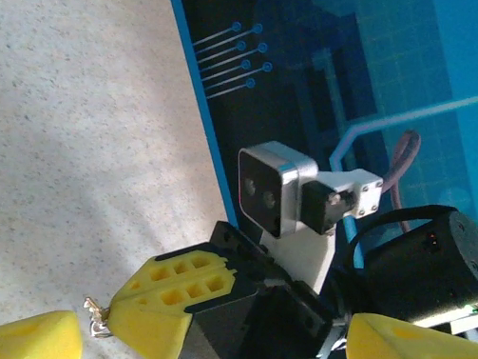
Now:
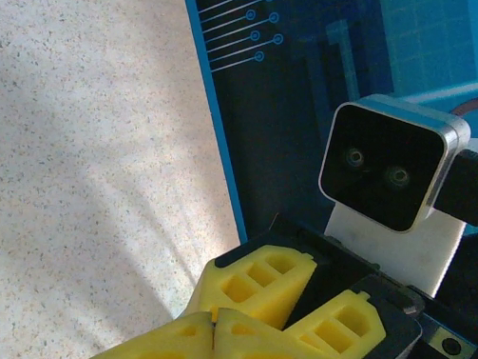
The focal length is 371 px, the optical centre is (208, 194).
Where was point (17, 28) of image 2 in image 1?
[28, 68]
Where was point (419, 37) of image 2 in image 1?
[397, 62]
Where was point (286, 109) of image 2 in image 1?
[277, 131]
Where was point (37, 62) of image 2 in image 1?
[46, 97]
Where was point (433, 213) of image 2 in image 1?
moved
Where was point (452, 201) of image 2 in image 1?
moved
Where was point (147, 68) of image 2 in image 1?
[145, 98]
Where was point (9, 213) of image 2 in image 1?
[21, 232]
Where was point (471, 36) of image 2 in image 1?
[444, 60]
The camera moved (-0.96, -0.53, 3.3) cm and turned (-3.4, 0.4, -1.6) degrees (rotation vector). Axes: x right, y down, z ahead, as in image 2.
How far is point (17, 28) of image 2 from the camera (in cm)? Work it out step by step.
Match in image 1: (28, 68)
Lens distortion: small
Corrected for the turn = (28, 68) rotated by (3.4, -0.4, 1.6) degrees = (25, 37)
Shift in y = 37 - 28 = 9 px, too small to triangulate
Depth by eye ≈ 31.7 cm
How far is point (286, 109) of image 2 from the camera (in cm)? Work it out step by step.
Match in image 1: (277, 131)
Lens distortion: small
Corrected for the turn = (277, 131) rotated by (3.4, -0.4, 1.6) degrees = (277, 110)
Shift in x = 277 - 286 = -9 px, too small to triangulate
Depth by eye ≈ 67.0 cm
